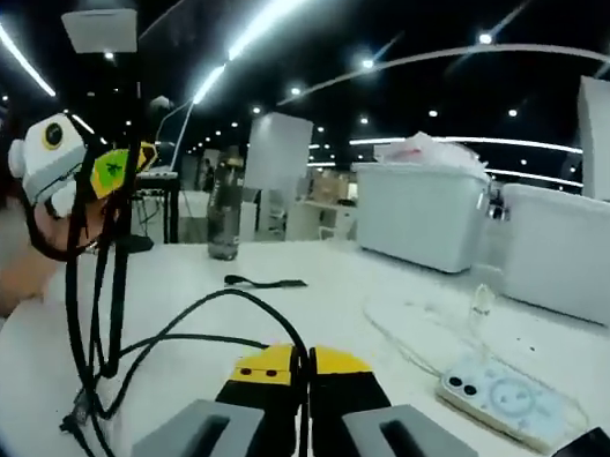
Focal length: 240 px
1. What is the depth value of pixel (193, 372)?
Somewhere near 6.9 in.
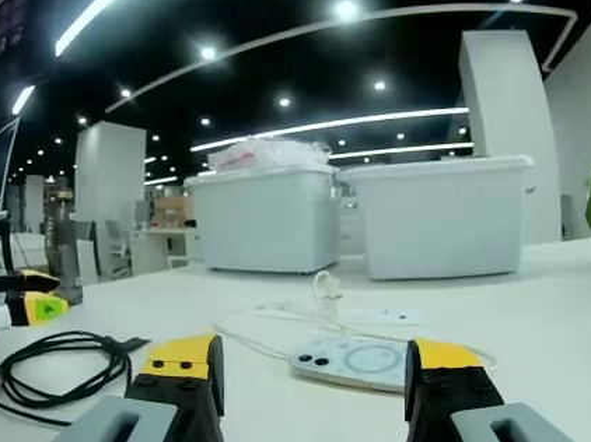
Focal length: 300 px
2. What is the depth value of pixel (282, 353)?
Somewhere near 12.3 in.
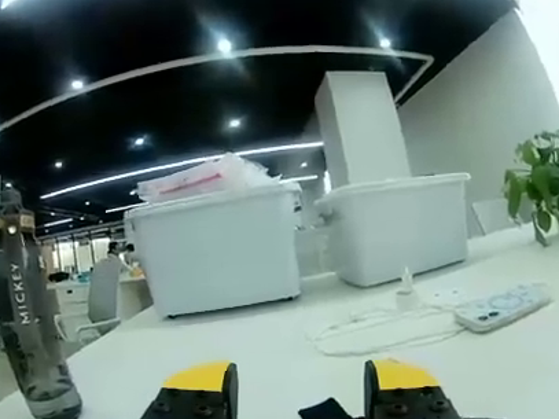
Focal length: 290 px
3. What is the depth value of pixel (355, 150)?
Somewhere near 115.1 in.
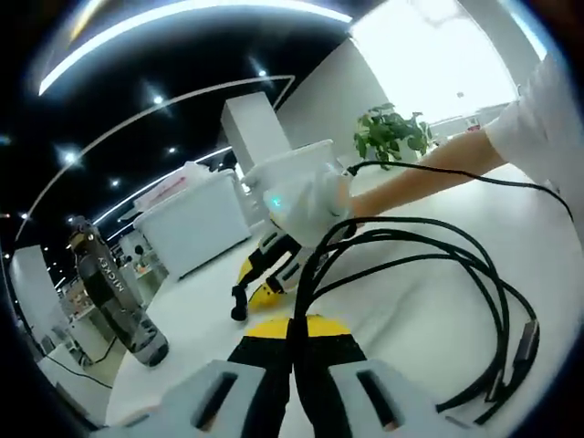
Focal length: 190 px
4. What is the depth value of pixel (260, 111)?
Somewhere near 113.9 in.
